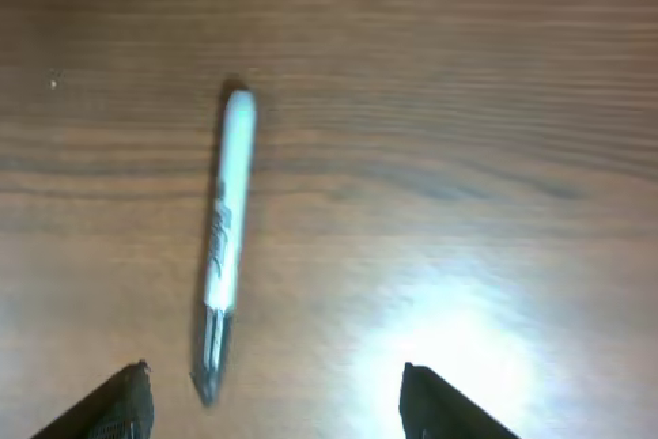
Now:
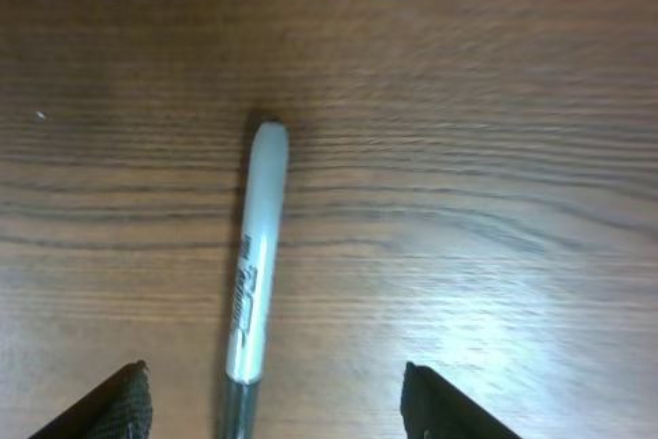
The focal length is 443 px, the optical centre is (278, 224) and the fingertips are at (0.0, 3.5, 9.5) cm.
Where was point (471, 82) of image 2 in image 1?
[397, 62]
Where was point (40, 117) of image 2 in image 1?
[53, 86]
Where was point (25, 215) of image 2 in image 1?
[33, 170]
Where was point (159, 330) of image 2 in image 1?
[148, 270]
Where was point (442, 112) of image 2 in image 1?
[375, 85]
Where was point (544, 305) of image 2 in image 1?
[460, 244]
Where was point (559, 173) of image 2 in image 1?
[465, 135]
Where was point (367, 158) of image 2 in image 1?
[318, 121]
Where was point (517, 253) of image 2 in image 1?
[436, 200]
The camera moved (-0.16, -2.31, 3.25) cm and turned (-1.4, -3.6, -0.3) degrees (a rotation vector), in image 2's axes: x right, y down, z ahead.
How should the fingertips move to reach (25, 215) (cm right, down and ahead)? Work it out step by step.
Match in image 1: (33, 170)
Lens distortion: small
With the camera's turn undone = (33, 170) rotated by (1.4, 3.6, 0.3) degrees = (68, 160)
Parallax in y = 160 - 215 = -55 px
Pixels from centre = 160 - 224 = -64 px
Depth = (focal length · move down - pixels from centre · move ahead) / parallax = (443 · (-2.31) - (-64) · 3.25) / (-55) = (-1023.33 - (-208)) / (-55) = -815.33 / (-55) = 14.8 cm
Right of the camera = (x - centre x) · depth / focal length = (25 - 278) · 14.8 / 443 = -8.5 cm
Down from the camera = (y - centre y) · depth / focal length = (215 - 224) · 14.8 / 443 = -0.3 cm
Offset = (right, down, depth) - fingertips = (-8.5, -0.3, 14.8) - (0.0, 3.5, 9.5) = (-8.5, -3.8, 5.3) cm
Between the fingers? no
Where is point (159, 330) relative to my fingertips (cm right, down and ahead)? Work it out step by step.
Match in image 1: (148, 270)
Lens distortion: small
With the camera's turn undone = (148, 270) rotated by (1.4, 3.6, 0.3) degrees = (178, 258)
Parallax in y = 258 - 330 = -72 px
Pixels from centre = 258 - 224 = 34 px
Depth = (focal length · move down - pixels from centre · move ahead) / parallax = (443 · (-2.31) - 34 · 3.25) / (-72) = (-1023.33 - 110.5) / (-72) = -1133.83 / (-72) = 15.7 cm
Right of the camera = (x - centre x) · depth / focal length = (159 - 278) · 15.7 / 443 = -4.2 cm
Down from the camera = (y - centre y) · depth / focal length = (330 - 224) · 15.7 / 443 = 3.8 cm
Offset = (right, down, depth) - fingertips = (-4.2, 3.8, 15.7) - (0.0, 3.5, 9.5) = (-4.2, 0.3, 6.2) cm
Between the fingers? no
